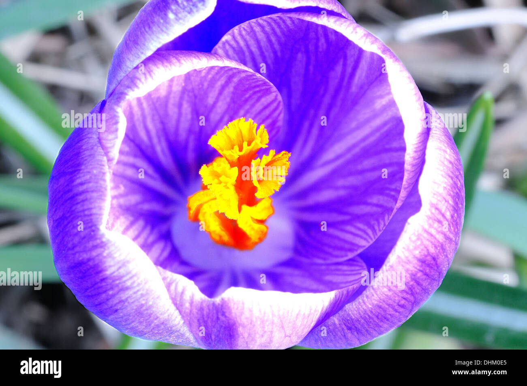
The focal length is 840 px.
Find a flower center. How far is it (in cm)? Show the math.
Position in the image: (238, 186)
Edge pixels: (225, 244), (251, 120)
Span in pixels = sqrt((251 - 225)**2 + (244 - 120)**2) = 127 px
Real span ~ 1.5 cm
Distance from the camera = focal length * real span / span in pixels = 840 * 1.5 / 127 = 9.9 cm
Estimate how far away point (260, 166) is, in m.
0.098
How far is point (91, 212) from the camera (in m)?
0.085
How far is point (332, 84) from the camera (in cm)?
9.9
